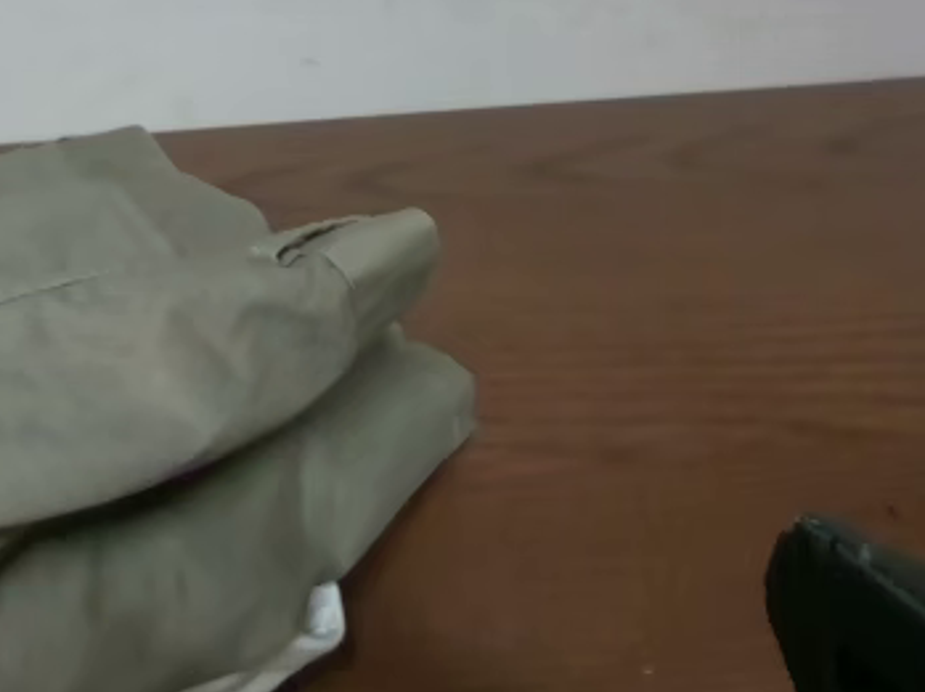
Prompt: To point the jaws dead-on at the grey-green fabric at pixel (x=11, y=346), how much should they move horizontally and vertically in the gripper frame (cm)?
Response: 7.6 cm to the left, 2.7 cm down

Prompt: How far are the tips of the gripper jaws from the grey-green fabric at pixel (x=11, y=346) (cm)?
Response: 11.9 cm

